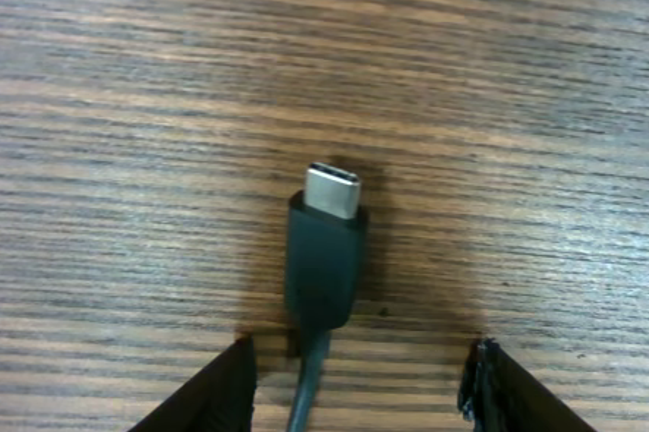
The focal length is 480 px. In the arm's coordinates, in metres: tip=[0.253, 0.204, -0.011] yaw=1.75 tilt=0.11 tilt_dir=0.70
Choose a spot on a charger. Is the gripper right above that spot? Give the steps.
Charger: pixel (328, 242)
Going straight down, the gripper lands at: (364, 356)
Offset right in the picture ≈ -0.006 m
Offset up in the picture ≈ 0.034 m
Picture right, in the arm's axes = (cos(yaw), sin(yaw)) = (cos(1.75), sin(1.75)) = (-0.178, 0.984)
Picture up, in the arm's axes = (-sin(yaw), cos(yaw)) = (-0.984, -0.178)
Move = offset right × picture right + offset up × picture up = -0.006 × (-0.178, 0.984) + 0.034 × (-0.984, -0.178) = (-0.032, -0.012) m
Target = tip + move = (0.253, 0.204) + (-0.032, -0.012) = (0.221, 0.192) m
Length of the move = √((-0.032)² + (-0.012)²) = 0.034 m
Lined up (within 0.02 m)? 0.034 ≥ 0.02, so no
